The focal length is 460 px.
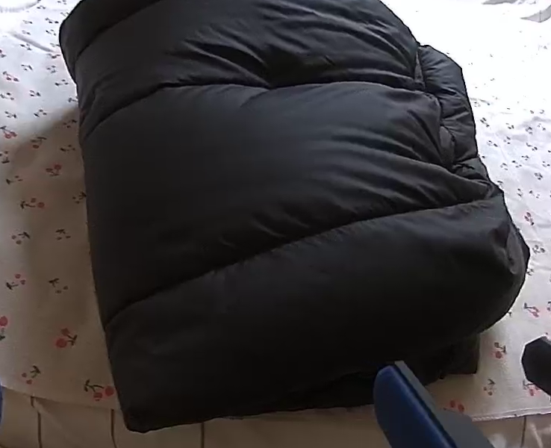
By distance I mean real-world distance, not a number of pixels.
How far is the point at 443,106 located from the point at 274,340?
0.194 m

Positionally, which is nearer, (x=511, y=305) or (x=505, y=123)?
(x=511, y=305)

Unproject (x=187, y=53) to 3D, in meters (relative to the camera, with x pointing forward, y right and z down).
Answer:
(0.233, -0.045, -0.092)

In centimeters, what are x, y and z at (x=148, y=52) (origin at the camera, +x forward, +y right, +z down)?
(23.9, -6.8, -9.7)

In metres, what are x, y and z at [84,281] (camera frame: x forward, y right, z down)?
(0.284, -0.125, 0.038)

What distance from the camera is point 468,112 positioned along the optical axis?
11.18 inches

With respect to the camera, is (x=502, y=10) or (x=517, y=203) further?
(x=502, y=10)

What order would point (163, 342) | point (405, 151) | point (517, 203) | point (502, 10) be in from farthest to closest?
point (502, 10)
point (517, 203)
point (405, 151)
point (163, 342)

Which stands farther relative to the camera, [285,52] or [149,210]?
[285,52]

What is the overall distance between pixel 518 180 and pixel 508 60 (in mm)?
313

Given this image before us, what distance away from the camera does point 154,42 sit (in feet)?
0.799

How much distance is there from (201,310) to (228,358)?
0.021 metres

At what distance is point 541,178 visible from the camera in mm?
474

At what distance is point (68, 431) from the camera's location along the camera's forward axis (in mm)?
227

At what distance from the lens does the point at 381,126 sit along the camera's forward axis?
0.219 m

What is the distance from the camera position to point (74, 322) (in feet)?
0.854

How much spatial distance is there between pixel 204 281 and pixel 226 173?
0.047 metres

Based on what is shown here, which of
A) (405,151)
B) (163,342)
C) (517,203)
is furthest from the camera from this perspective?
(517,203)

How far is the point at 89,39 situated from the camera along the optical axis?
29.0cm

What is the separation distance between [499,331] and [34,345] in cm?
32.4

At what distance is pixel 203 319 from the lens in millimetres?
174

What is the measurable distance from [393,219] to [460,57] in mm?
552

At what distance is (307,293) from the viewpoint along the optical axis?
178mm
